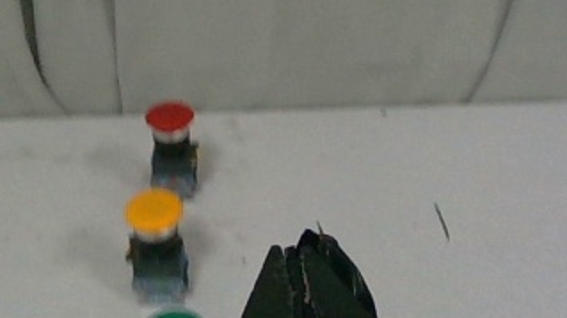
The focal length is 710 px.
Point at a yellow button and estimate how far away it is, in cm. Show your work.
Position in the image: (155, 208)
Opposite edges: (125, 211), (182, 211)
Apparent size = 182 − 125 = 57 px
Actual size ≈ 3.6 cm
Depth = focal length × actual size / apparent size = 710 × 3.6 / 57 = 44.8 cm
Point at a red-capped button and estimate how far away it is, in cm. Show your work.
Position in the image: (166, 118)
Opposite edges: (146, 117), (192, 117)
Apparent size = 192 − 146 = 46 px
Actual size ≈ 3.6 cm
Depth = focal length × actual size / apparent size = 710 × 3.6 / 46 = 55.6 cm
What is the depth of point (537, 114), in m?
0.668
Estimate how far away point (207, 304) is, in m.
0.482
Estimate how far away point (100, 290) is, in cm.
49.7
